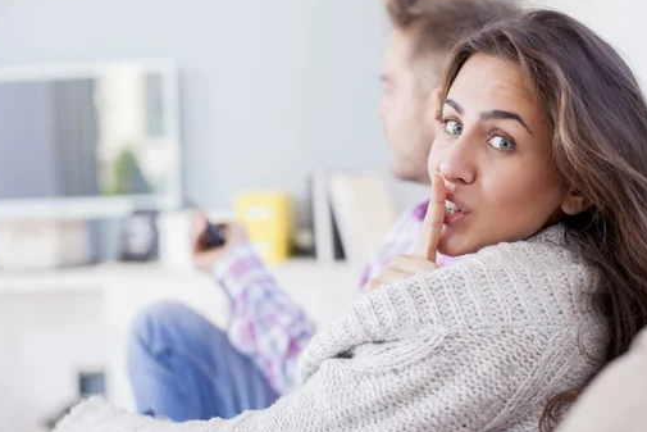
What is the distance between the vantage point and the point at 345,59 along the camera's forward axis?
8.37 feet

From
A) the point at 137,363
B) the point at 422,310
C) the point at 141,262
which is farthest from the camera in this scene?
the point at 141,262

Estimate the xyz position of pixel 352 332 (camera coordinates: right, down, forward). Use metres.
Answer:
(0.03, 0.10, 0.72)

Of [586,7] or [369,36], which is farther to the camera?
[369,36]

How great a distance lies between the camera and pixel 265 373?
1412mm

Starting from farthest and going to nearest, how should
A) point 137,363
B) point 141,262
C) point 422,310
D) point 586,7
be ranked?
point 141,262 > point 586,7 > point 137,363 > point 422,310

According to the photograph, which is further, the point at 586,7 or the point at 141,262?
the point at 141,262

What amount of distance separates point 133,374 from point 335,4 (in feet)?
5.08

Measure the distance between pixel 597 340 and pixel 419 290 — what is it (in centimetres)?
16

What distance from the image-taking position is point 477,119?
80cm

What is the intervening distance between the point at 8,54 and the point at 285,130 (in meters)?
0.94

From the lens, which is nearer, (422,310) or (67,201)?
(422,310)

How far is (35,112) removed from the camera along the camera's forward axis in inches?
100

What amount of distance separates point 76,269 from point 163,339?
1.13m

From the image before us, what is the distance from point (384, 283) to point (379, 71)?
1.84 metres

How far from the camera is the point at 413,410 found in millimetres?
679

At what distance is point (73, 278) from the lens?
2259mm

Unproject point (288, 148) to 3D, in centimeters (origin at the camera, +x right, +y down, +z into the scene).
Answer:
(-11, -21, 258)

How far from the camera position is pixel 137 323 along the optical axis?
134 centimetres

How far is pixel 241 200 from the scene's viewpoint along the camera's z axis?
92.7 inches

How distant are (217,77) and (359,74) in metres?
0.44

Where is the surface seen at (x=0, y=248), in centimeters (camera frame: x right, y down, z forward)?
(-95, 9, 244)

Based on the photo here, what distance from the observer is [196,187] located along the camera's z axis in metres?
2.61
